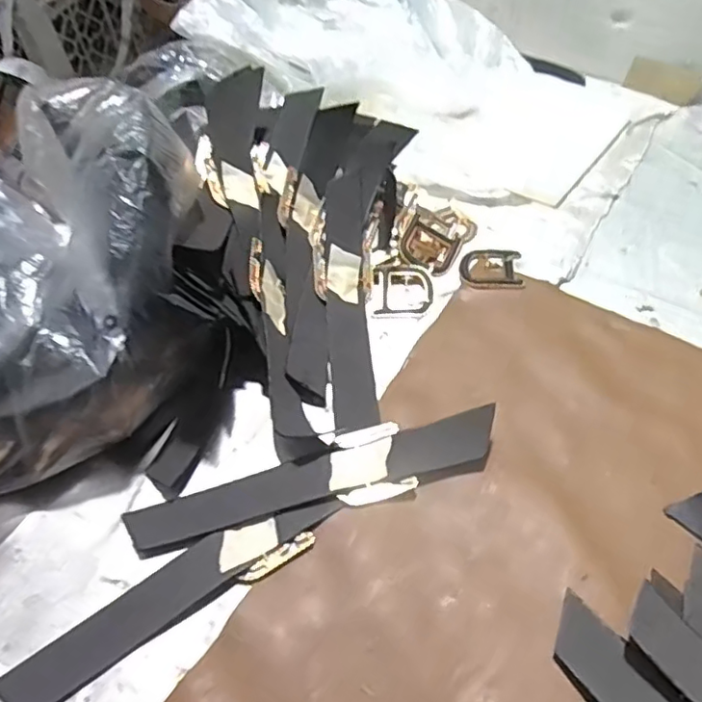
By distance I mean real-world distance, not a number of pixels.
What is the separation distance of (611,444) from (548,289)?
0.441ft

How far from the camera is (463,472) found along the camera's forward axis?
0.366m

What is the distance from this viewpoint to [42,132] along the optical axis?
387 millimetres

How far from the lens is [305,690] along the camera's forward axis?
298 millimetres

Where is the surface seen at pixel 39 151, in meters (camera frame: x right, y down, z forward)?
(-0.201, -0.128, 0.393)

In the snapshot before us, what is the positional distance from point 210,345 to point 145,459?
0.087 m

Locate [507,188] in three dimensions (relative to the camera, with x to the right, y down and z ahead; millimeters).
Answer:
(141, -146, 541)

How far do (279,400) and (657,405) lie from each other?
0.840ft

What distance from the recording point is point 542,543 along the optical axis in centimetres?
33.8

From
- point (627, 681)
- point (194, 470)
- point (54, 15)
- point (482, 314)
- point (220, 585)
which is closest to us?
point (627, 681)

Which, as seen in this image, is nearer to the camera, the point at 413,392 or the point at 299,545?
the point at 299,545

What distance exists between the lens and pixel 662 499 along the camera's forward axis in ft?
1.192

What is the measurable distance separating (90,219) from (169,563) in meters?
0.206

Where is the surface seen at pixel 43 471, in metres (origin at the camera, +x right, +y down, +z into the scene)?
(-0.188, 0.074, 0.368)

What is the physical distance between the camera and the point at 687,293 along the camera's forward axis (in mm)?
464

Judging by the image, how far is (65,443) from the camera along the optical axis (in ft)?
1.214

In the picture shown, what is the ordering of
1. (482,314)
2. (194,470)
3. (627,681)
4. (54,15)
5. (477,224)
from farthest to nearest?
(54,15) > (477,224) > (482,314) > (194,470) > (627,681)

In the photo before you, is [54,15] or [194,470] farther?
[54,15]

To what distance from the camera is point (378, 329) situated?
45.1cm

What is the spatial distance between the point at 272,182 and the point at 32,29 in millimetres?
299

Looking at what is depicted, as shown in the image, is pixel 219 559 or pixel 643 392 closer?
pixel 219 559

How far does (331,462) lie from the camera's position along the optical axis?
367mm

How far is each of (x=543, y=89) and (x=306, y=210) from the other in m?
0.312
